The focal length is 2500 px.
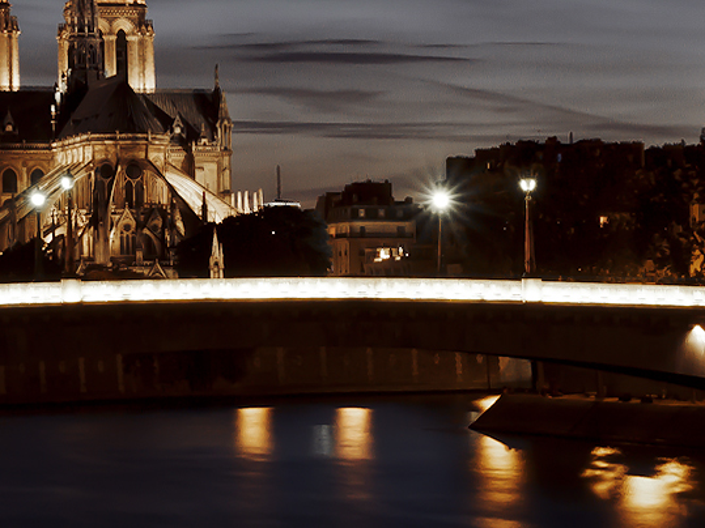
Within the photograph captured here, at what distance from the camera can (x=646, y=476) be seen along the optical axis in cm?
7707

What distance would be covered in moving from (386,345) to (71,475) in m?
28.4

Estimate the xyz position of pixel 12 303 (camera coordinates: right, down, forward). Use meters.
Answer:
(-7.31, 0.86, 54.16)

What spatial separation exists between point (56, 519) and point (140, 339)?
1341 centimetres

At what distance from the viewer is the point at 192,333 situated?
55.0m

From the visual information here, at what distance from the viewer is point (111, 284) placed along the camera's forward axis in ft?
179

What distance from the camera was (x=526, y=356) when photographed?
2191 inches

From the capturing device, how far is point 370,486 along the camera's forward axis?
75.1 meters

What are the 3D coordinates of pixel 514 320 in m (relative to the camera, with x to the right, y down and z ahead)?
(3.63, 1.27, 55.88)

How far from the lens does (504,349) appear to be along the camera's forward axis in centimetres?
5555

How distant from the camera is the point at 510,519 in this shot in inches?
2583

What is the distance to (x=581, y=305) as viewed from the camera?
2200 inches

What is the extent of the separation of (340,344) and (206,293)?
3.21 metres

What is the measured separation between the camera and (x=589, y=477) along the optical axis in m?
77.1

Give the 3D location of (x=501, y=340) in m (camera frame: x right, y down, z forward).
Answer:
(3.33, 1.71, 55.71)
